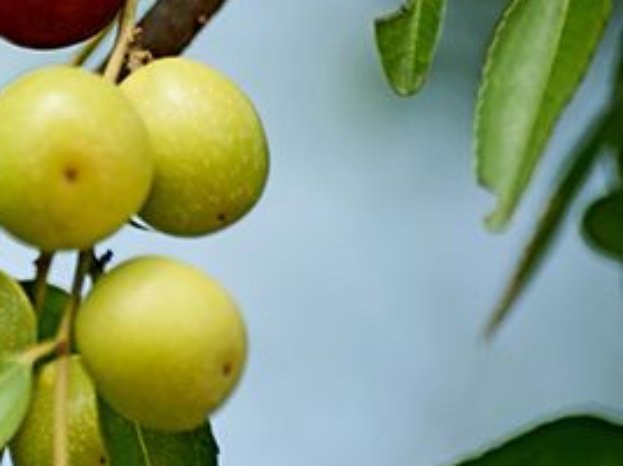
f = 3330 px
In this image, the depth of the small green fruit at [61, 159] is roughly 346 mm.
